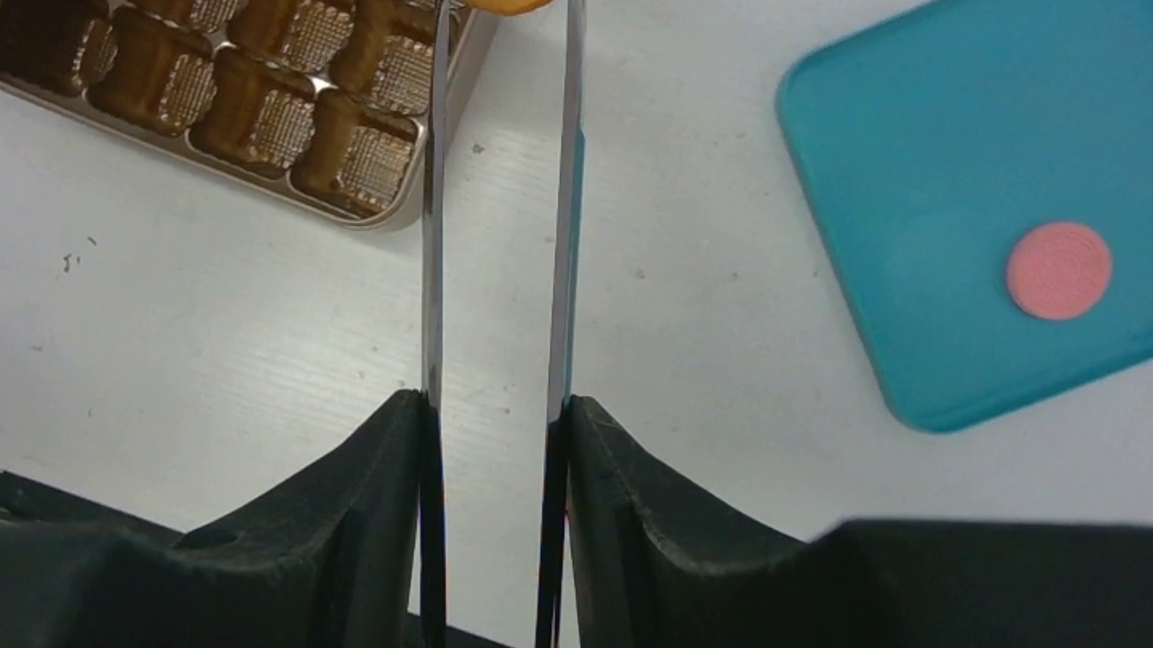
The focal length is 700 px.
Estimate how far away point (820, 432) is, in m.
0.329
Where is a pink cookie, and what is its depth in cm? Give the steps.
Pixel: (1060, 267)
Opposite edges: (1007, 271), (1112, 271)
Apparent size = 1112 - 1007 = 105 px
Actual size ~ 4.7 cm
Depth = focal length * actual size / apparent size = 700 * 4.7 / 105 = 31.3 cm
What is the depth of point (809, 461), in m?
0.331
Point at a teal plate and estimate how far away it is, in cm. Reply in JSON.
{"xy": [983, 122], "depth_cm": 31.1}
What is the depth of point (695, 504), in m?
0.084
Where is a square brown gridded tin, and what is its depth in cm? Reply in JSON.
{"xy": [223, 45], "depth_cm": 30.1}
